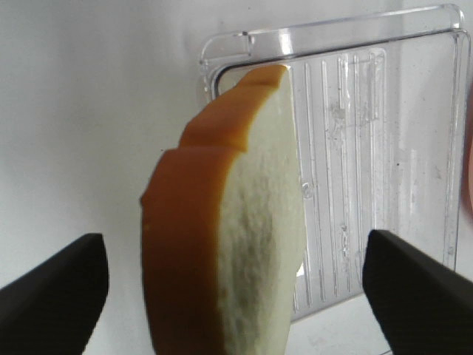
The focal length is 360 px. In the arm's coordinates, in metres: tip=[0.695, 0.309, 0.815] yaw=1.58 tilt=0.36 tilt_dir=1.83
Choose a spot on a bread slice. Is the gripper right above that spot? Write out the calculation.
Bread slice: at (224, 225)
Going straight down, the gripper lands at: (234, 257)
Gap right in the picture ~ -0.014 m
Gap up in the picture ~ 0.025 m
Picture right, in the arm's axes = (cos(yaw), sin(yaw)) = (cos(1.58), sin(1.58)) = (-0.009, 1.000)
Picture up, in the arm's axes = (-sin(yaw), cos(yaw)) = (-1.000, -0.009)
Move = gap right * picture right + gap up * picture up = -0.014 * (-0.009, 1.000) + 0.025 * (-1.000, -0.009) = (-0.025, -0.014) m
Goal = tip + move = (0.695, 0.309) + (-0.025, -0.014) = (0.670, 0.295) m
Length of the move = sqrt((-0.025)**2 + (-0.014)**2) = 0.029 m
Lined up (within 0.02 m)? 0.029 >= 0.02, so no
